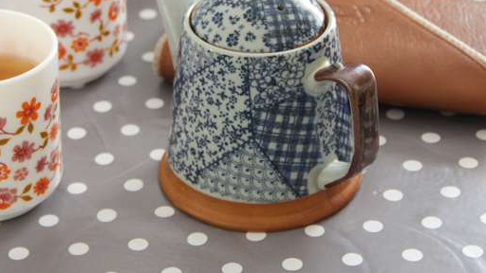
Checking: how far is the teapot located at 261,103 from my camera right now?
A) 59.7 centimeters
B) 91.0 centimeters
A)

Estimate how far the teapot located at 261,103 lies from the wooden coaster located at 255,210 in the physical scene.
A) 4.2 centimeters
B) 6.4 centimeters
B)

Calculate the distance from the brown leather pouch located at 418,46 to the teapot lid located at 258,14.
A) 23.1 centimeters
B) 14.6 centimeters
B)

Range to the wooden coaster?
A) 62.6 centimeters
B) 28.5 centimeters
A)

